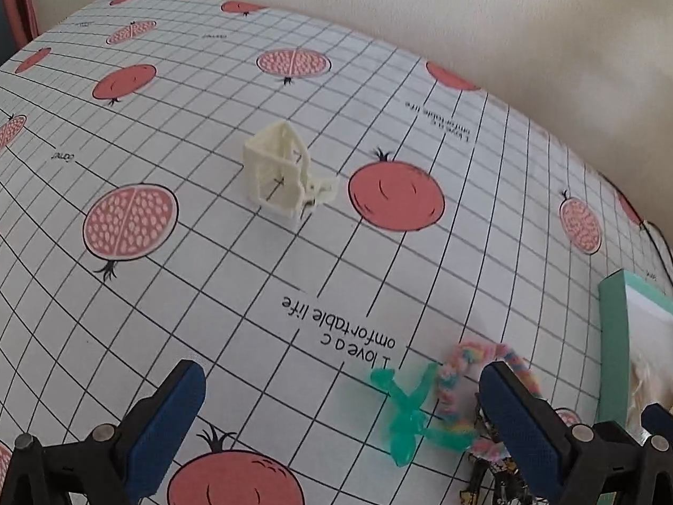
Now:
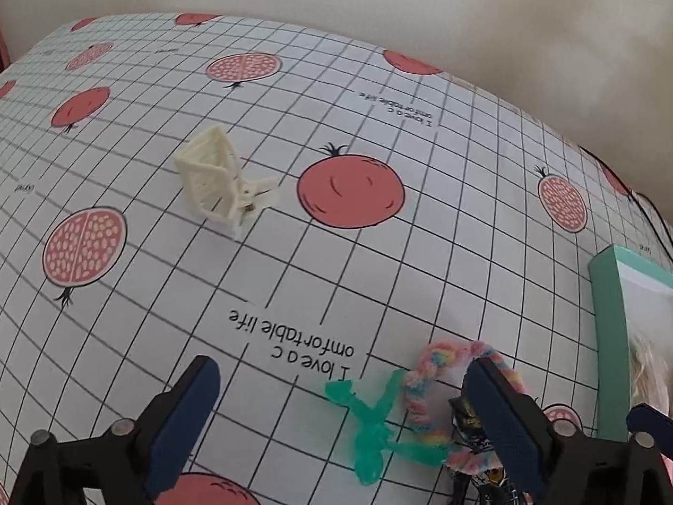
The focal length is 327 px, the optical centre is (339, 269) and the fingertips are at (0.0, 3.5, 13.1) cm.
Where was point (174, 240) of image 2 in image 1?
[228, 225]
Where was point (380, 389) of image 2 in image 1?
[416, 379]
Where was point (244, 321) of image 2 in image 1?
[296, 307]
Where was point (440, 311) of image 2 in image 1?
[470, 314]
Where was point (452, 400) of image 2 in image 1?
[477, 394]
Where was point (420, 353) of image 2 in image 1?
[452, 350]
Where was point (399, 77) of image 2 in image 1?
[441, 90]
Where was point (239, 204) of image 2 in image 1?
[304, 198]
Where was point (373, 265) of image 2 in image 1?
[415, 266]
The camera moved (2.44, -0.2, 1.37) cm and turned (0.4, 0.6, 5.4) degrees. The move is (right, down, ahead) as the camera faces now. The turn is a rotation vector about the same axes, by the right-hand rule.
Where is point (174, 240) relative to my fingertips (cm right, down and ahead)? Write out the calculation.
Match in image 1: (228, 225)
Lens distortion: too large to triangulate
Estimated depth ≈ 16.5 cm
Right of the camera ≈ -9.2 cm
Down from the camera ≈ -1.6 cm
From the fingertips = (right, down, depth) − fingertips = (-9.2, -1.6, 16.5) − (0.0, 3.5, 13.1) = (-9.2, -5.1, 3.4) cm
Between the fingers? no
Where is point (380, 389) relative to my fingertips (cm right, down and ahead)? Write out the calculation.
Match in image 1: (416, 379)
Lens distortion: too large to triangulate
Estimated depth ≈ 14.9 cm
Right of the camera ≈ 2.0 cm
Down from the camera ≈ 5.8 cm
From the fingertips = (right, down, depth) − fingertips = (2.0, 5.8, 14.9) − (0.0, 3.5, 13.1) = (2.0, 2.3, 1.8) cm
Between the fingers? no
